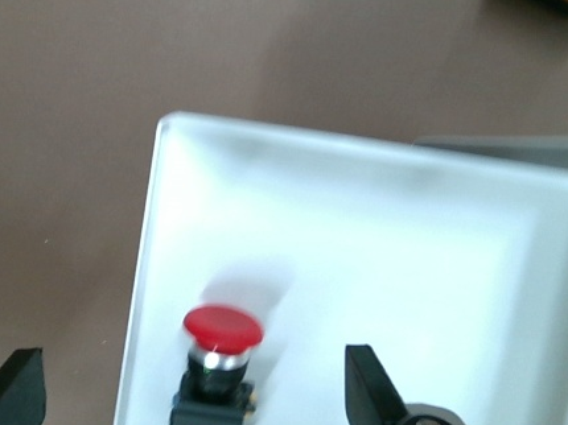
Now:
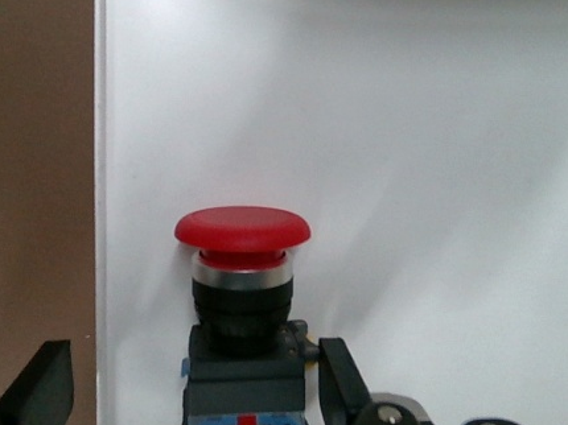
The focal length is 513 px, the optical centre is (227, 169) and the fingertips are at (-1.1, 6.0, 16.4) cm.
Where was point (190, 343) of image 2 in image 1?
[180, 386]
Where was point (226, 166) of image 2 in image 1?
[219, 288]
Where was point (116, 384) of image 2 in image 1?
[130, 400]
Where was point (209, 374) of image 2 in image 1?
[188, 407]
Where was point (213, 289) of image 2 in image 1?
[200, 362]
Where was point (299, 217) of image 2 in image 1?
[259, 328]
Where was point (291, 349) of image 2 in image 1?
[240, 400]
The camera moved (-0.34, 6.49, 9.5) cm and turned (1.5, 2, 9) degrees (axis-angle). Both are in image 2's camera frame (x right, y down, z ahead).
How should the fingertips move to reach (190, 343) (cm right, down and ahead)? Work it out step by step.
Same point in image 1: (180, 386)
Lens distortion: small
With the camera's turn undone = (180, 386) rotated by (-1.5, -2, -9) degrees = (197, 409)
Shift in y = 409 − 343 = 66 px
Pixels from centre = 409 − 169 = 240 px
Depth = (focal length × move down − pixels from centre × move ahead) ÷ shift = (513 × 6.49 − 240 × 9.5) ÷ 66 = (3329.37 − 2280) ÷ 66 = 1049.37 ÷ 66 = 15.9 cm
Right of the camera = (x − centre x) × depth ÷ focal length = (190 − 227) × 15.9 ÷ 513 = -1.1 cm
Down from the camera = (y − centre y) × depth ÷ focal length = (343 − 169) × 15.9 ÷ 513 = 5.4 cm
From the fingertips = (right, down, depth) − fingertips = (-1.1, 5.4, 15.9) − (-1.1, 6.0, 16.4) = (0.0, -0.6, -0.5) cm
Would closing now pinch that exact spot? yes
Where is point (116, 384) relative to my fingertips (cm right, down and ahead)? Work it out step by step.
Same point in image 1: (130, 400)
Lens distortion: small
With the camera's turn undone = (130, 400) rotated by (-1.5, -2, -9) degrees = (149, 432)
Shift in y = 432 − 384 = 48 px
Pixels from centre = 432 − 169 = 263 px
Depth = (focal length × move down − pixels from centre × move ahead) ÷ shift = (513 × 6.49 − 263 × 9.5) ÷ 48 = (3329.37 − 2498.5) ÷ 48 = 830.87 ÷ 48 = 17.3 cm
Right of the camera = (x − centre x) × depth ÷ focal length = (116 − 227) × 17.3 ÷ 513 = -3.7 cm
Down from the camera = (y − centre y) × depth ÷ focal length = (384 − 169) × 17.3 ÷ 513 = 7.3 cm
From the fingertips = (right, down, depth) − fingertips = (-3.7, 7.3, 17.3) − (-1.1, 6.0, 16.4) = (-2.6, 1.3, 0.9) cm
Would closing now pinch that exact spot? maybe
